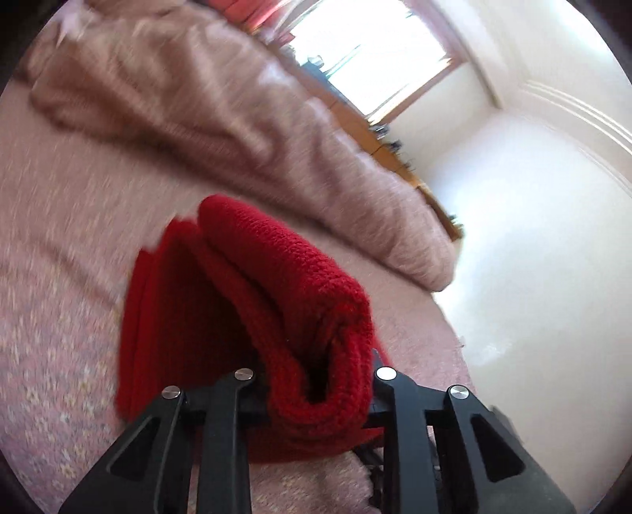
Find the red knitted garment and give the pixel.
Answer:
[252,316]

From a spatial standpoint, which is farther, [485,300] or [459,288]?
[459,288]

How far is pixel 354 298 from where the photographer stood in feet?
0.249

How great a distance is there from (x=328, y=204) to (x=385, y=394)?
390 mm

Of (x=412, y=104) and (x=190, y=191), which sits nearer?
(x=190, y=191)

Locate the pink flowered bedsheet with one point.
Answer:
(59, 356)

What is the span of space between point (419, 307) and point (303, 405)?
718 mm

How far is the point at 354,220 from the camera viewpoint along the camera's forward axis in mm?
485

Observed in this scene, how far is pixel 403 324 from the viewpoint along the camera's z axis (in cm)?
53.1

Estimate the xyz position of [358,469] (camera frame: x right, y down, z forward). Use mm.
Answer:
(48, 237, 206)

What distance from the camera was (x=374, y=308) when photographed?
1.555 feet

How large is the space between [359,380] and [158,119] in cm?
35.8

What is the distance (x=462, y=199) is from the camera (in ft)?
6.841

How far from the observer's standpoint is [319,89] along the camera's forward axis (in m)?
1.649

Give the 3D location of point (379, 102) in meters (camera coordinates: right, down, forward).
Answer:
(0.698, -1.796, 2.193)

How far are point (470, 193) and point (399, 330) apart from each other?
223.7 cm

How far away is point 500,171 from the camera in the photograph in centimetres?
180.3

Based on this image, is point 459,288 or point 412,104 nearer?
point 459,288

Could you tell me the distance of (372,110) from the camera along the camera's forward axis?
2.251 m
